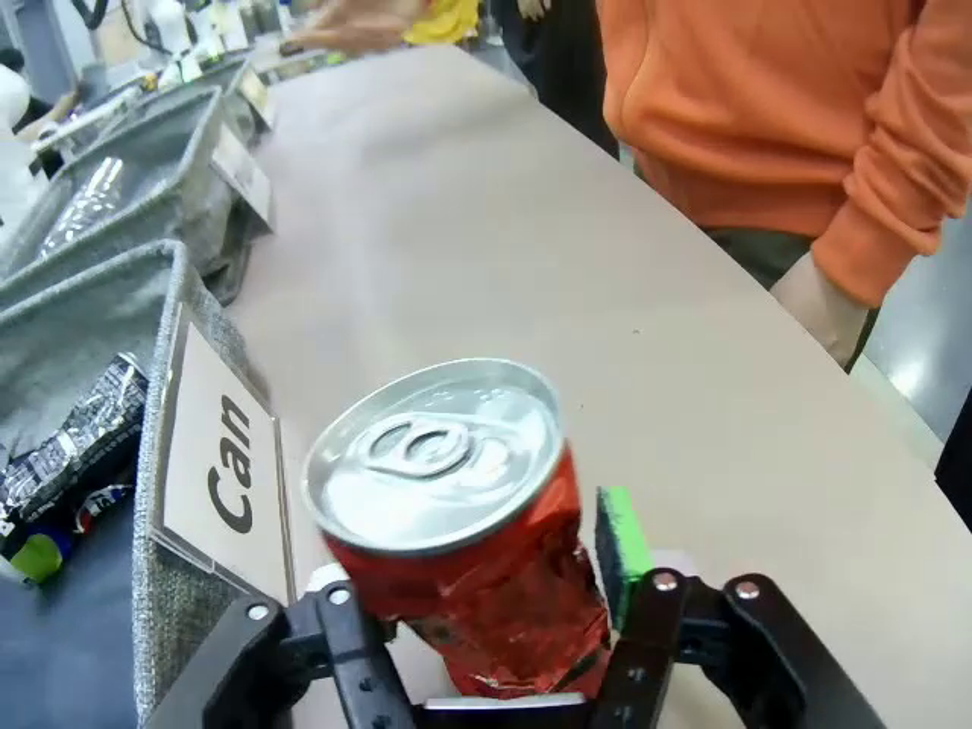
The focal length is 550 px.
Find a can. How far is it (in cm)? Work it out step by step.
Location: (444, 500)
Edge pixels: (345, 567), (579, 515)
Apparent size = √((579 - 345)² + (567 - 515)²) = 240 px
Actual size ≈ 4.9 cm
Depth = focal length × actual size / apparent size = 550 × 4.9 / 240 = 11.2 cm
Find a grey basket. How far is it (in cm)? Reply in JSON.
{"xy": [63, 327], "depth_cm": 27.1}
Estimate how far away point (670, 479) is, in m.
0.222
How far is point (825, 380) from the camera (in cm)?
24.7
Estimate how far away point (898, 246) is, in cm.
30.6
